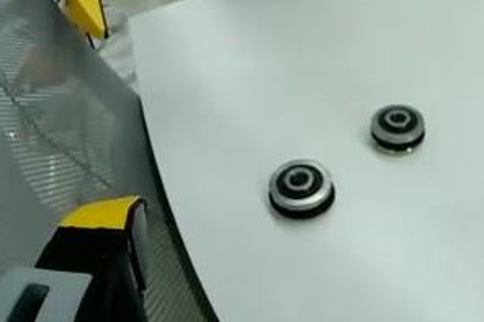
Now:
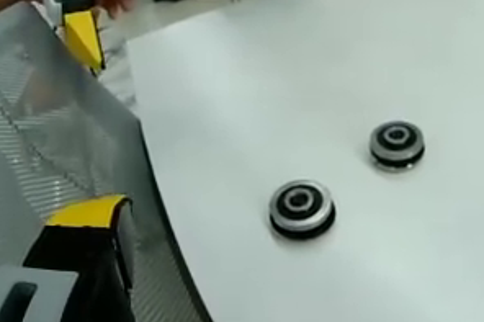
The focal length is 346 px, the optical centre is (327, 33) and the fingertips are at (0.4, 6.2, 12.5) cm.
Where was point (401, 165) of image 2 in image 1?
[401, 149]
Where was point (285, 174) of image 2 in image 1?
[285, 153]
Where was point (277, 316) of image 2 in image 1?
[274, 297]
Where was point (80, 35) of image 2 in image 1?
[83, 3]
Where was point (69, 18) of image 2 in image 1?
out of view
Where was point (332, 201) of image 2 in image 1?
[332, 182]
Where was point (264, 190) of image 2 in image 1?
[263, 169]
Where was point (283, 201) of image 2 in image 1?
[283, 180]
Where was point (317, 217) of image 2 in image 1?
[316, 197]
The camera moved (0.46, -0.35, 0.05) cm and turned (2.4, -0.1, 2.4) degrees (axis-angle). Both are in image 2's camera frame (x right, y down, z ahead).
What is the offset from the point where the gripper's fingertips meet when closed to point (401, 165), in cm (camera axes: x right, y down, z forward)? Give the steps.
Same point in image 1: (401, 149)
Lens distortion: too large to triangulate
Estimated depth ~ 24.2 cm
Right of the camera ~ 5.5 cm
Down from the camera ~ 10.0 cm
From the fingertips = (right, down, depth) - fingertips = (5.5, 10.0, 24.2) - (0.4, 6.2, 12.5) = (5.1, 3.8, 11.7) cm
If I closed now, would that point be between the fingertips? no
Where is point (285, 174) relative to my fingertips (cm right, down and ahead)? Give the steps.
Same point in image 1: (285, 153)
Lens distortion: small
Corrected for the turn = (285, 153) rotated by (-2.4, 0.1, -2.4) degrees = (290, 171)
Shift in x = 290 - 285 = 5 px, too small to triangulate
Estimated depth ~ 25.6 cm
Right of the camera ~ -3.3 cm
Down from the camera ~ 11.1 cm
From the fingertips = (right, down, depth) - fingertips = (-3.3, 11.1, 25.6) - (0.4, 6.2, 12.5) = (-3.7, 4.9, 13.1) cm
If I closed now, would that point be between the fingertips? no
